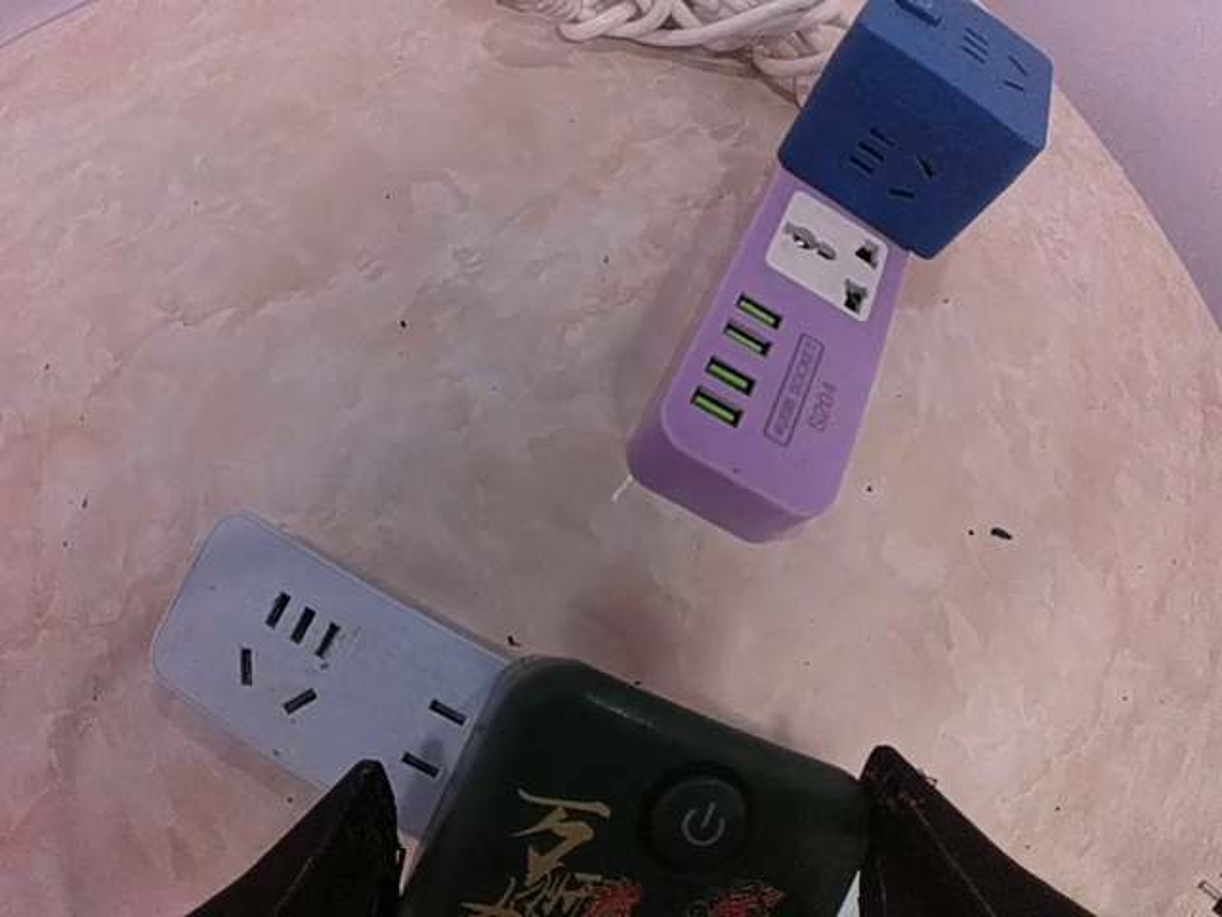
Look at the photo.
Prompt: To line the grey power strip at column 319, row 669 up vertically with the adapter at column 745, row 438 in the picture, must the grey power strip slide to the left?
Response: no

Prompt: If the grey power strip had been mistakenly moved to exactly where the blue cube at column 923, row 119 is, which way would it need to go back in the image, left or right?
Response: left

Prompt: Scanning this photo from top to bottom, which of the grey power strip or the adapter do you reach last?
Response: the grey power strip

Prompt: Rotate this image 180 degrees: would the grey power strip then appear lower than the blue cube at column 923, row 119?
Response: no

